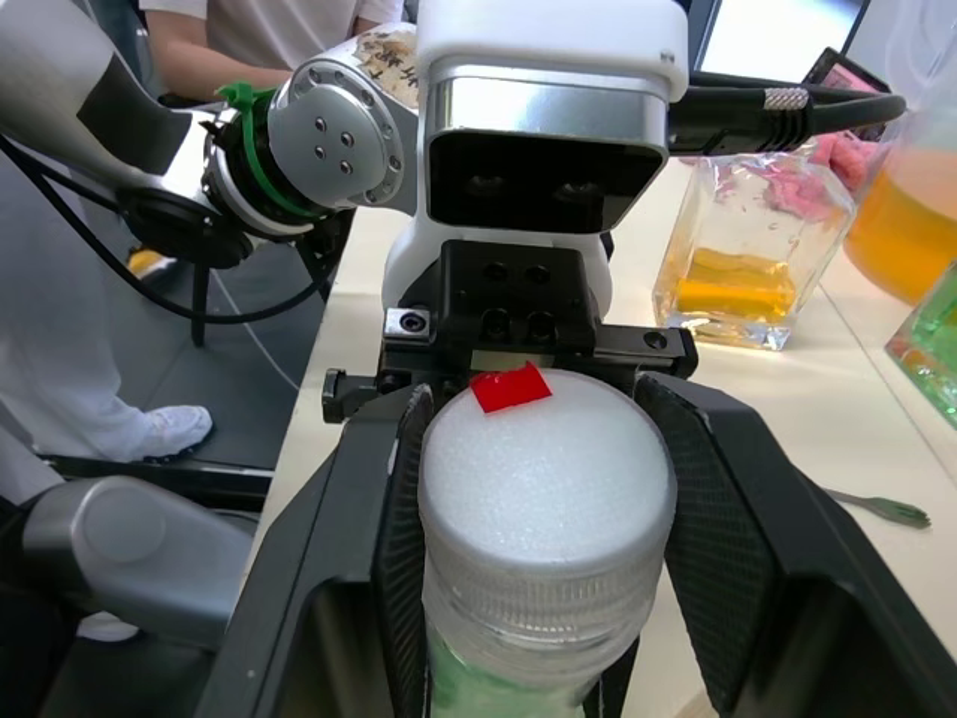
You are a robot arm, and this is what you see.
Can you tell whether the white cap is broader than 0.05 metres? (Y/N)
N.

Looking at this photo, what's the depth of the white cap?
0.077 metres.

